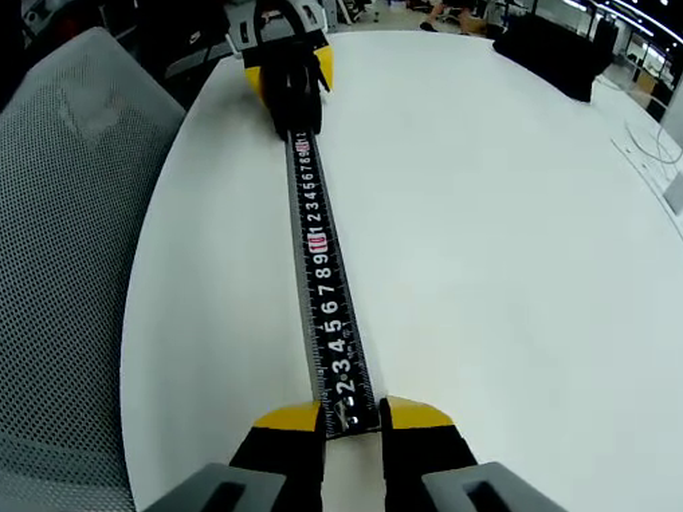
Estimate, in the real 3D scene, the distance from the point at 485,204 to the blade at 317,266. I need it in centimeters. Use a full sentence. The real-world distance between the point at 485,204 and the blade at 317,266 is approximately 12.6cm.
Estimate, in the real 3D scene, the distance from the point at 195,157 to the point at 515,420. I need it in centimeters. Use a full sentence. The real-world distance between the point at 195,157 and the point at 515,420 is approximately 32.4cm.
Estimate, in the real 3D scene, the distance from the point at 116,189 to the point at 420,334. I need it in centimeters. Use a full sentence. The real-world distance between the point at 116,189 and the point at 420,334 is approximately 28.7cm.
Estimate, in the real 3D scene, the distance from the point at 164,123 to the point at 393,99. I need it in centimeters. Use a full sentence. The real-world distance between the point at 164,123 and the point at 393,99 is approximately 28.0cm.
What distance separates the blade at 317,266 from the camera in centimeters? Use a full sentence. The estimated depth of the blade at 317,266 from the camera is 15.2cm.
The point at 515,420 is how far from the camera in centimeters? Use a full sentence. The camera is separated from the point at 515,420 by 10.7cm.
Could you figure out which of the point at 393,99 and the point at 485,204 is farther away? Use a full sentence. Seen from the camera, of the point at 393,99 and the point at 485,204 the further one is the point at 393,99.
